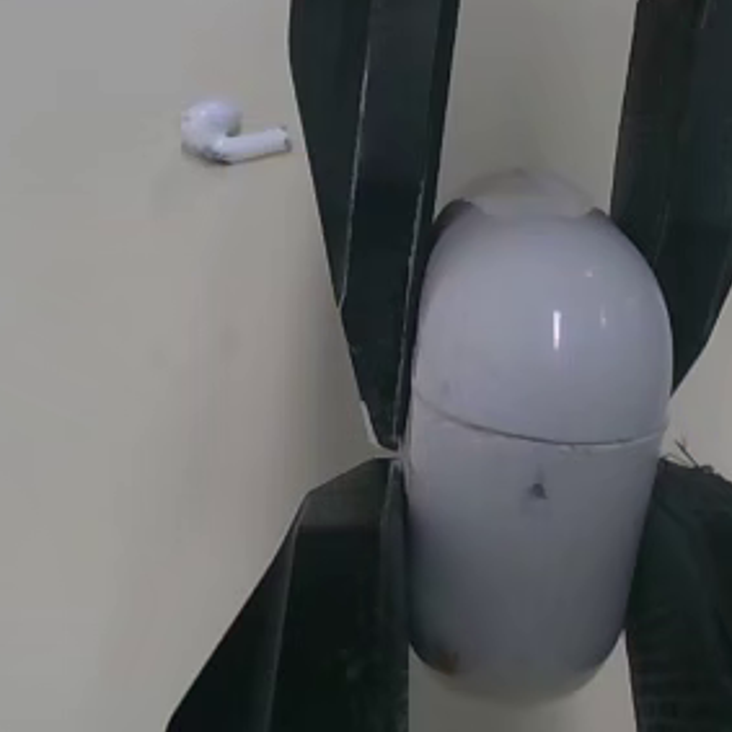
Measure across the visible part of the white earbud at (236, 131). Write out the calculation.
Real size ≈ 2.8 cm
Endpoints: (182, 131), (285, 131)
Size in pixels = 285 - 182 = 103 px
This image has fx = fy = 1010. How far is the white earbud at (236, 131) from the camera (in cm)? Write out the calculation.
Depth = focal length · real size / size in pixels = 1010 · 2.8 / 103 = 27.5 cm
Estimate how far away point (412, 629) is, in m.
0.086
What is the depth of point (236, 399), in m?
0.228
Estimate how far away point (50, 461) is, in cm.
22.5
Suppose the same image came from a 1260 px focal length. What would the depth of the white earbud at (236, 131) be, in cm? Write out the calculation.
Depth = focal length · real size / size in pixels = 1260 · 2.8 / 103 = 34.3 cm
